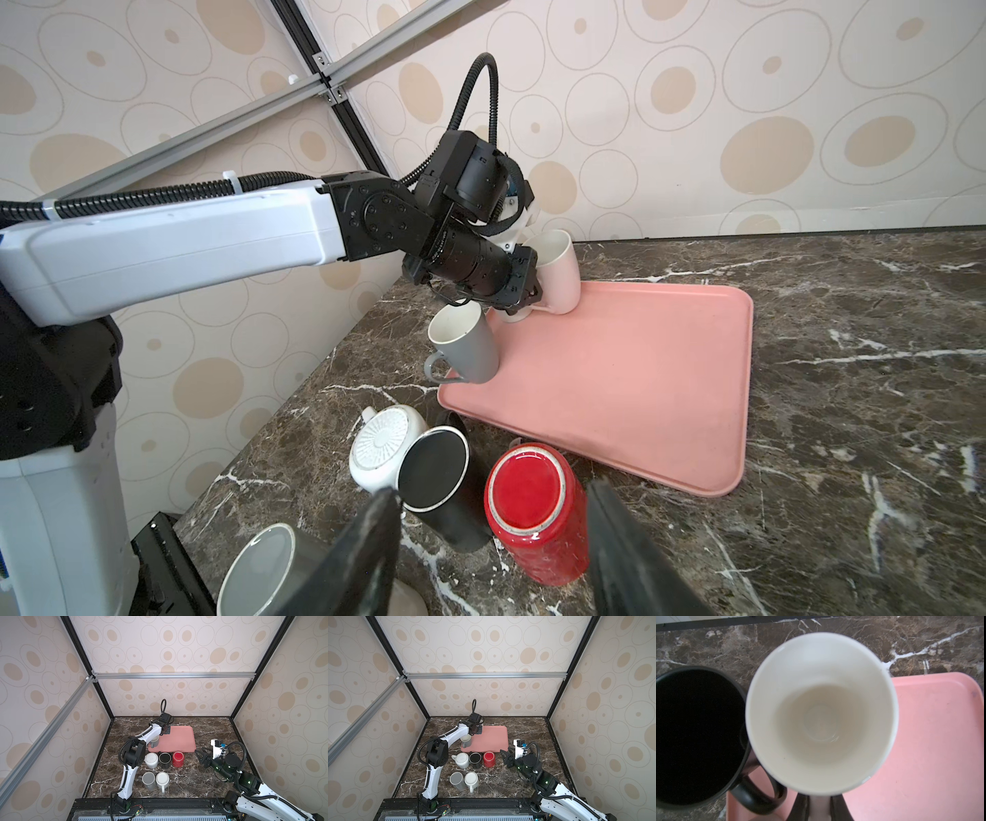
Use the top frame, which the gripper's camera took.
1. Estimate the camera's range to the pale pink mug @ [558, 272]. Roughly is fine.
Approximately 47 cm
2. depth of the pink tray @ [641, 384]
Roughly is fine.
Approximately 42 cm
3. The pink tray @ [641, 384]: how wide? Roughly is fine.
Approximately 30 cm
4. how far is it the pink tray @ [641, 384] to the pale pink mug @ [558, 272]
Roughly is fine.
Approximately 17 cm
